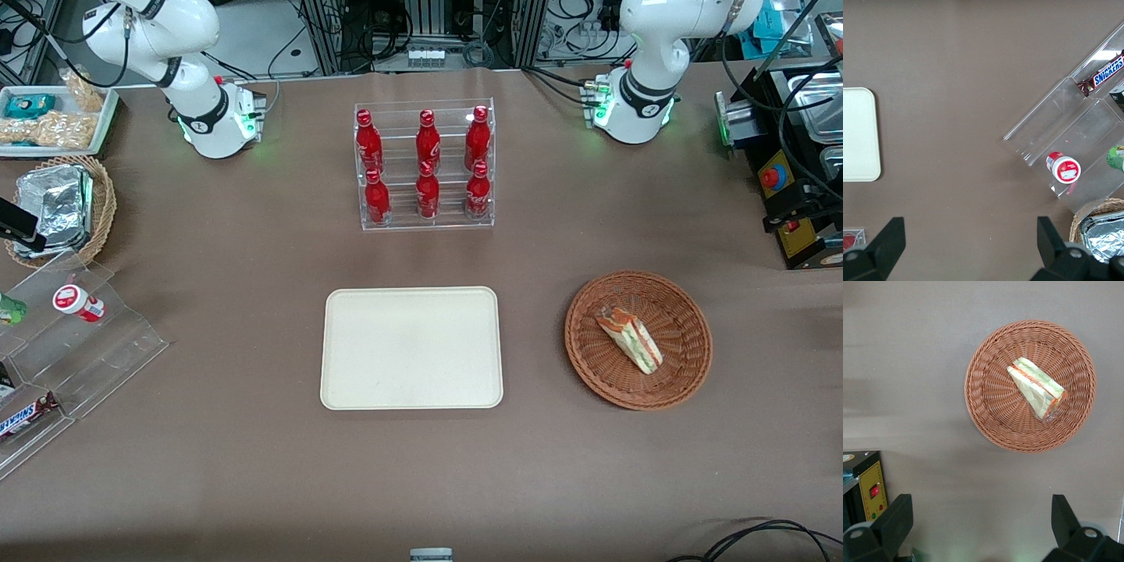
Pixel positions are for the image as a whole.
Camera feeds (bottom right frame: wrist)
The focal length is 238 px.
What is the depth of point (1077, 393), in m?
0.560
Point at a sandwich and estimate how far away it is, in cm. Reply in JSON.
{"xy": [1037, 389], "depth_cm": 47.2}
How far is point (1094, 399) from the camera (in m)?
0.530
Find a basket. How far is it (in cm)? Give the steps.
Pixel: (988, 403)
Endpoints: (1030, 320), (1030, 452)
Size in pixels = 452 - 320 = 132 px
Actual size ~ 29.0 cm
Depth = focal length * actual size / size in pixels = 238 * 29.0 / 132 = 52.3 cm
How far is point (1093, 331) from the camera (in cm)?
55.0
